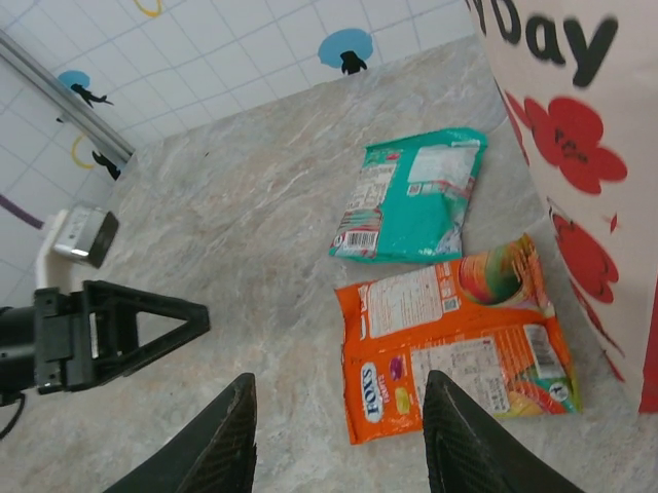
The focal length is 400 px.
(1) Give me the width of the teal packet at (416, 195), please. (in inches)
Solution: It measures about 4.6 in.
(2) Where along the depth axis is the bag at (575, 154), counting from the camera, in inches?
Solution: The camera is 5.0 in from the bag at (575, 154).
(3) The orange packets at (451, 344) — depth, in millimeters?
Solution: Roughly 284 mm.
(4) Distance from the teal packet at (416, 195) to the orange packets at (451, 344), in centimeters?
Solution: It comes to 14.7 cm.
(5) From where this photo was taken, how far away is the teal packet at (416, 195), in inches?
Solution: Estimated at 14.7 in.
